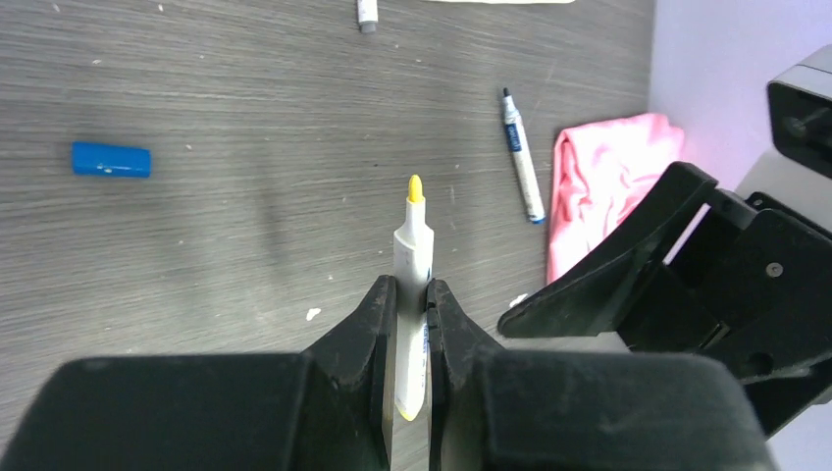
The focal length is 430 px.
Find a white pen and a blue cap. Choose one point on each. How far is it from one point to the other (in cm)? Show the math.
White pen: pixel (515, 132), depth ≈ 39.1 cm
Blue cap: pixel (99, 159), depth ≈ 19.7 cm
Difference across the image ≈ 24.8 cm
Depth difference = 39.1 − 19.7 = 19.4 cm
Distance = √(difference across the image² + depth difference²) = √(24.8² + 19.4²) = 31.5 cm
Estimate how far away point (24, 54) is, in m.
0.187
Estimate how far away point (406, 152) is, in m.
0.329
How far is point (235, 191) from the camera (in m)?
0.251
